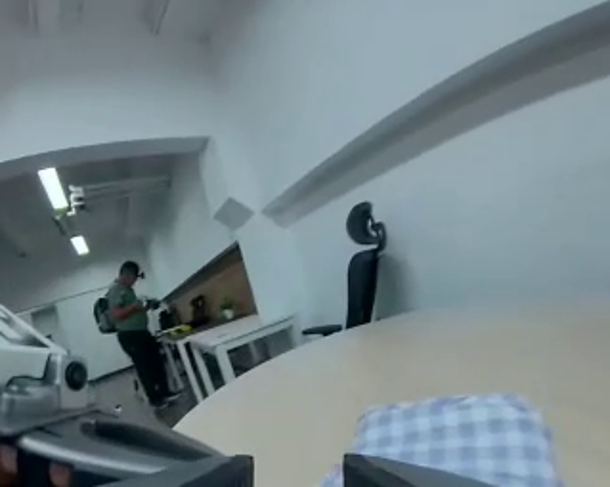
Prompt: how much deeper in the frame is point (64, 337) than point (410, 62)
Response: 3.72 meters

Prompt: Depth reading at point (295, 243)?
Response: 2.01 meters

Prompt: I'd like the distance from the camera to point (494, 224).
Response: 1.01 meters

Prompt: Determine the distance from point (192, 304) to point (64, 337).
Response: 3.57 meters

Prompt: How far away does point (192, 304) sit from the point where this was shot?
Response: 4.04 meters

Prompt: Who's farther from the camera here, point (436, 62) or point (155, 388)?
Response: point (155, 388)

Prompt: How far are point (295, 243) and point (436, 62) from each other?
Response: 1.35 meters

